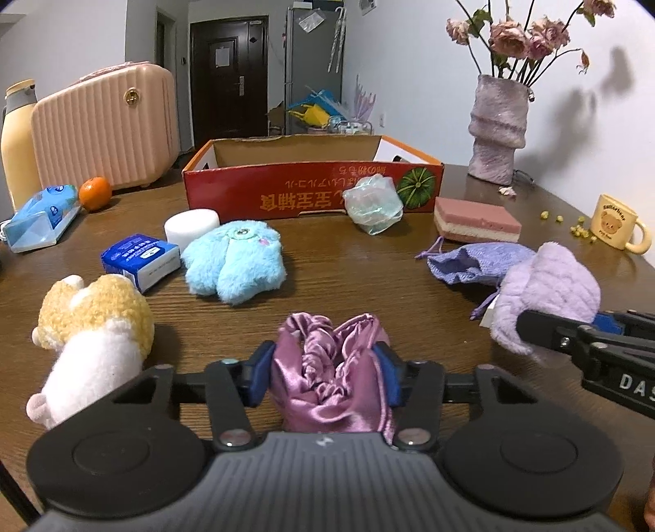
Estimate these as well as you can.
distance from camera to the red cardboard box seen at (311, 192)? No need to be exact. Say it as you would aloud.
fourteen inches
I want the one farther from the camera, the spot at pixel (152, 61) or the shiny mauve satin scrunchie seen at (332, 373).
the spot at pixel (152, 61)
Order the spot at pixel (308, 31) and the spot at pixel (234, 315) by distance to the camera: which is closest?
the spot at pixel (234, 315)
Checking: how far is the spot at pixel (408, 199) from my camera right now? No need to be exact. Say it as you would aloud.
fifteen inches
